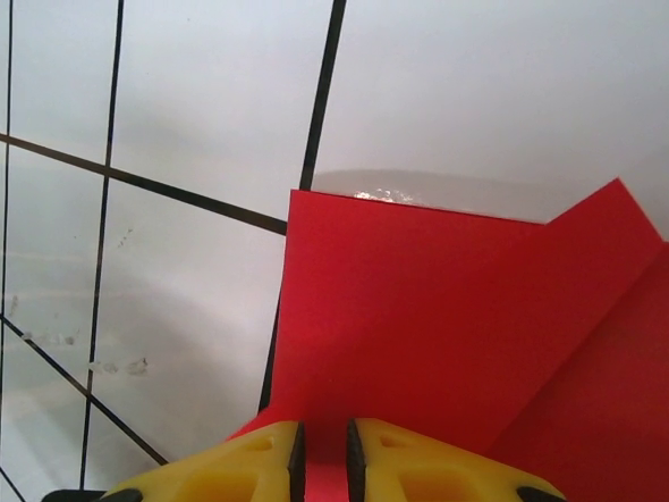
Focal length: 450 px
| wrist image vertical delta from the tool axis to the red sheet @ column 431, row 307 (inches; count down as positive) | -0.9 |
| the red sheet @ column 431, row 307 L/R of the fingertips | right |
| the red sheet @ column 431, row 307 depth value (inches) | 3.8 |
